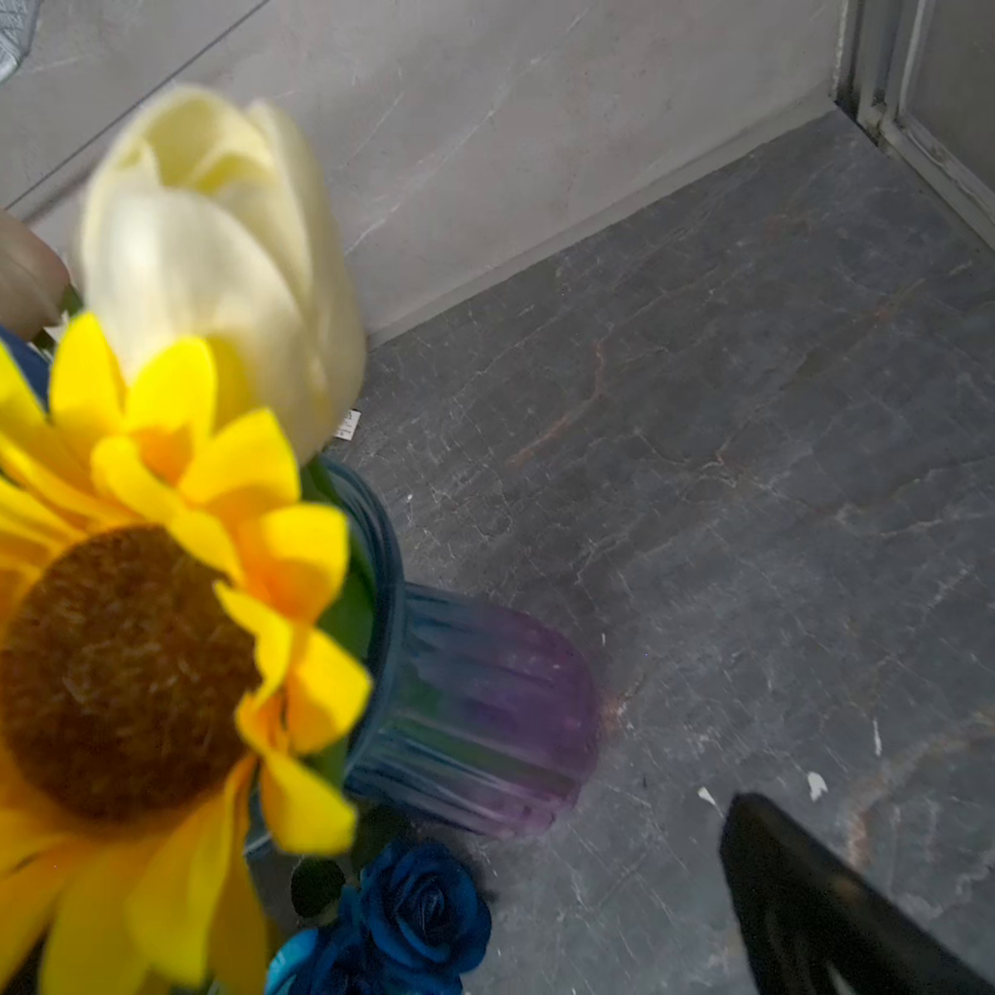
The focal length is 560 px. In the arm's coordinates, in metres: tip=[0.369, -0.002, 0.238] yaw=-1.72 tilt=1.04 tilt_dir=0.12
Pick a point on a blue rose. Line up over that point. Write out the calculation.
Blue rose: at (426, 914)
Going straight down, the gripper lands at: (652, 832)
Offset right in the picture: about -0.103 m
Offset up in the picture: about -0.032 m
Picture right, in the arm's axes = (cos(yaw), sin(yaw)) = (cos(-1.72), sin(-1.72)) = (-0.149, -0.989)
Picture up, in the arm's axes = (-sin(yaw), cos(yaw)) = (0.989, -0.149)
Move = offset right * picture right + offset up * picture up = -0.103 * (-0.149, -0.989) + (-0.032) * (0.989, -0.149) = (-0.016, 0.107) m
Target = tip + move = (0.369, -0.002) + (-0.016, 0.107) = (0.353, 0.105) m
Distance to move = sqrt((-0.016)^2 + 0.107^2) = 0.108 m
Lined up already (within 0.02 m)? 0.108 >= 0.02, so no
